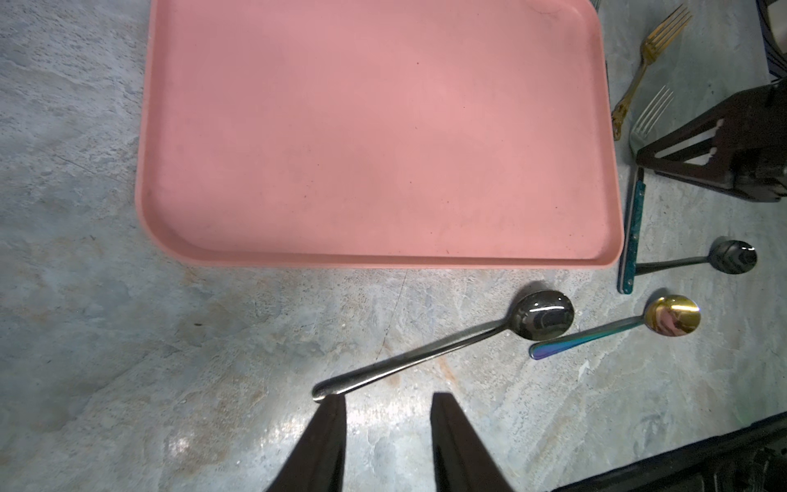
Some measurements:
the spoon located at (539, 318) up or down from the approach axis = down
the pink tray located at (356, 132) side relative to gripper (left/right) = left
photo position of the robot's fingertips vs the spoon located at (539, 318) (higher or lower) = lower
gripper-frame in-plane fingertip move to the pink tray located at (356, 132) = 2 cm left, then 7 cm up
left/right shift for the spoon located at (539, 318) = 12 cm right
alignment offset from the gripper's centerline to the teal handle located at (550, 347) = 14 cm right, then 9 cm down
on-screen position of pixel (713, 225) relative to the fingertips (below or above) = above
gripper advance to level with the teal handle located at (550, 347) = 11 cm
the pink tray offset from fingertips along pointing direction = 15 cm
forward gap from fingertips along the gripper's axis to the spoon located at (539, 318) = 11 cm
